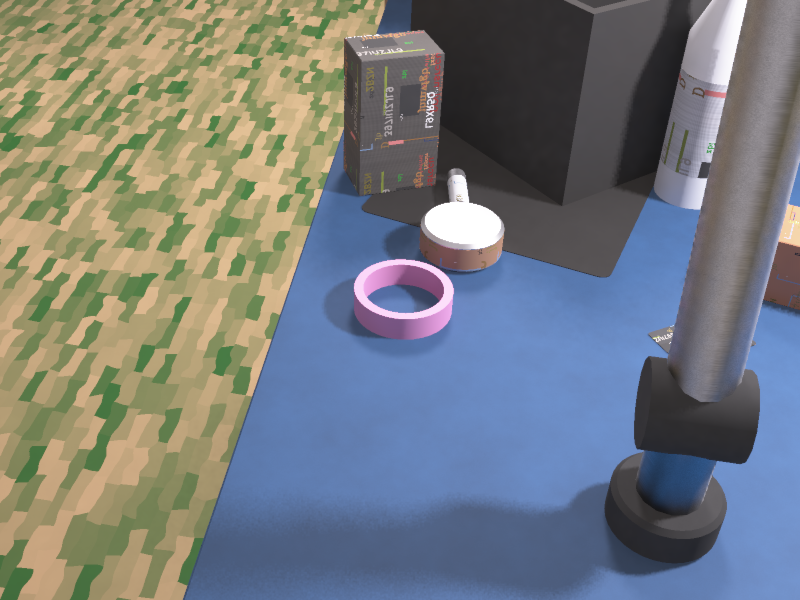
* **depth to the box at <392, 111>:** 102 cm.
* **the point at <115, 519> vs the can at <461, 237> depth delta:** 55 cm.
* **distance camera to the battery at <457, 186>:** 106 cm.
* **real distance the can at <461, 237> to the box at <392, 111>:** 17 cm.
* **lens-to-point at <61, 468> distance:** 159 cm.
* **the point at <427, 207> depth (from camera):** 106 cm.
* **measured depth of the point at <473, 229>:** 97 cm.
